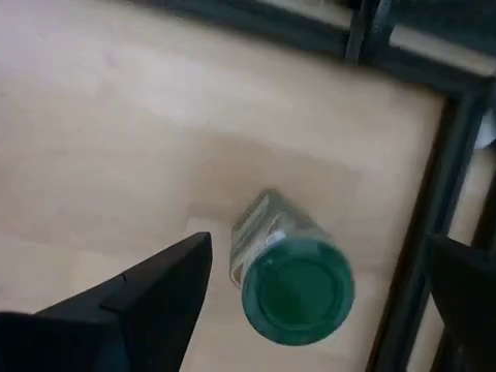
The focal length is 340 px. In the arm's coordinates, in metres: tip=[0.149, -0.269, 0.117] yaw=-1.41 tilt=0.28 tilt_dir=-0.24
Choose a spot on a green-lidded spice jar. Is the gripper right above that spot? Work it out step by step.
Green-lidded spice jar: pixel (289, 270)
Where the gripper would land: (307, 231)
Gap right in the picture ≈ -0.007 m
Gap up in the picture ≈ -0.014 m
Picture right, in the arm's axes = (cos(yaw), sin(yaw)) = (cos(-1.41), sin(-1.41)) = (0.160, -0.987)
Picture up, in the arm's axes = (-sin(yaw), cos(yaw)) = (0.987, 0.160)
Move = gap right × picture right + gap up × picture up = -0.007 × (0.160, -0.987) + (-0.014) × (0.987, 0.160) = (-0.015, 0.005) m
New position = tip + move = (0.149, -0.269) + (-0.015, 0.005) = (0.134, -0.264) m
Length of the move = √((-0.015)² + 0.005²) = 0.016 m
Lined up (within 0.02 m)? 0.016 < 0.02, so yes
